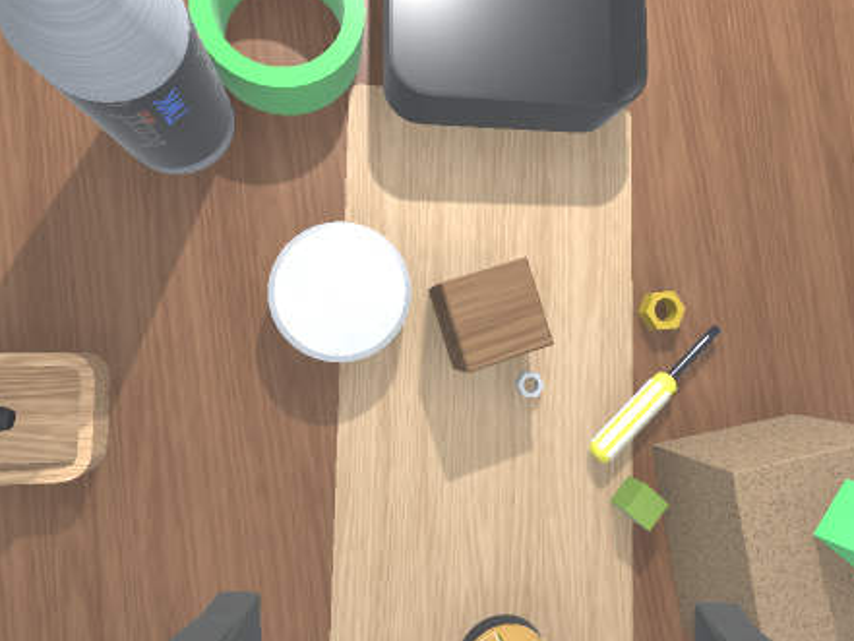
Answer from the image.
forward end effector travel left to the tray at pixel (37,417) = 0.24 m
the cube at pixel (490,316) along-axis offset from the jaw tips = 0.25 m
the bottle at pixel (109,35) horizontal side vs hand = left
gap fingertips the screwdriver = 0.33 m
